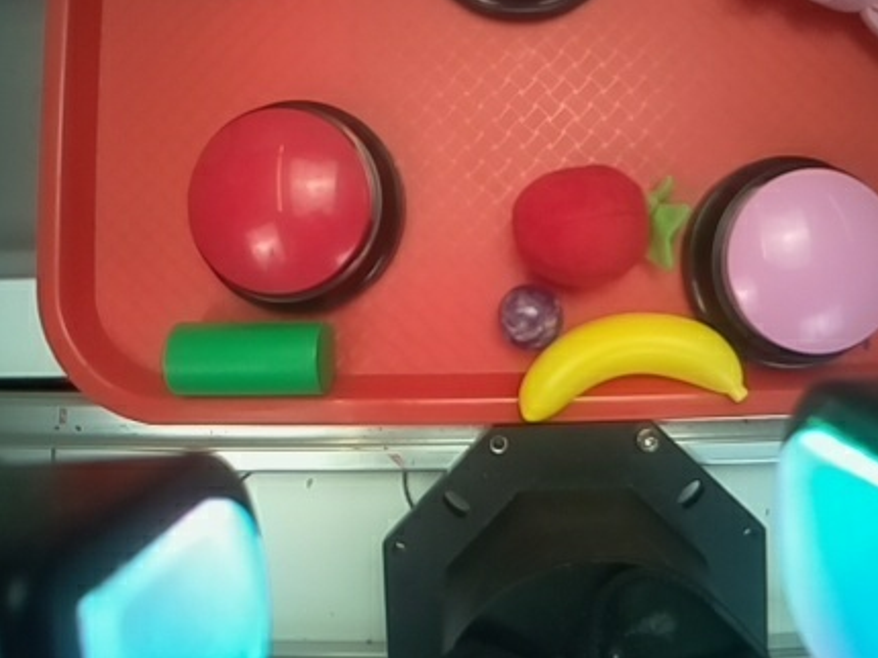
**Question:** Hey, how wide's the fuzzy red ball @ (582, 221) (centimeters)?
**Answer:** 5.0 centimeters

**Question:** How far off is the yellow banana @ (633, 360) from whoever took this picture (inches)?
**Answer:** 10.0 inches

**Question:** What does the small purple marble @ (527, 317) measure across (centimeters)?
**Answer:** 2.4 centimeters

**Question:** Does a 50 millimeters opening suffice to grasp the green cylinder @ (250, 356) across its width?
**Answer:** yes

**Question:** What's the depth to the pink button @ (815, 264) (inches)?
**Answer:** 9.6 inches

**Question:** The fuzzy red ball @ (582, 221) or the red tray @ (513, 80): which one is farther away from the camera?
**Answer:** the red tray

